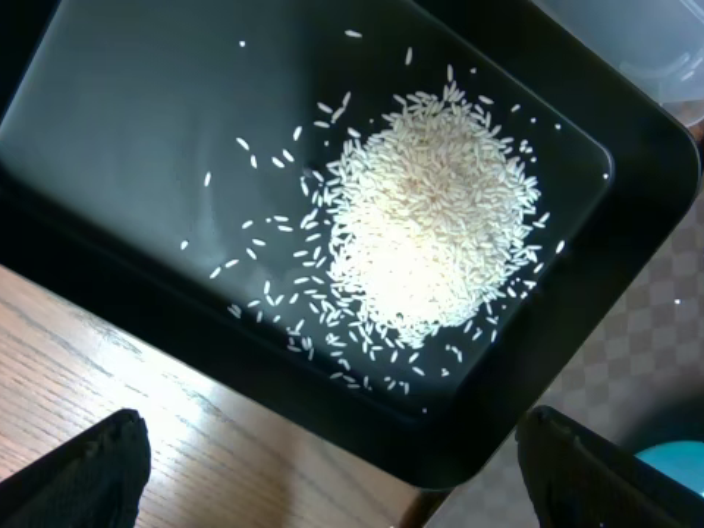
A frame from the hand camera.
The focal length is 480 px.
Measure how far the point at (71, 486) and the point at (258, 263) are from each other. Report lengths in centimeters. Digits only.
15.7
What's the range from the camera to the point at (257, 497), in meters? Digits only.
0.259
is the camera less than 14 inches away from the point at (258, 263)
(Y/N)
Y
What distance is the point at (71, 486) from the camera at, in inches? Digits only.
2.7
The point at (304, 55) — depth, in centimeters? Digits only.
20.2
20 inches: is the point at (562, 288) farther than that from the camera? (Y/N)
N
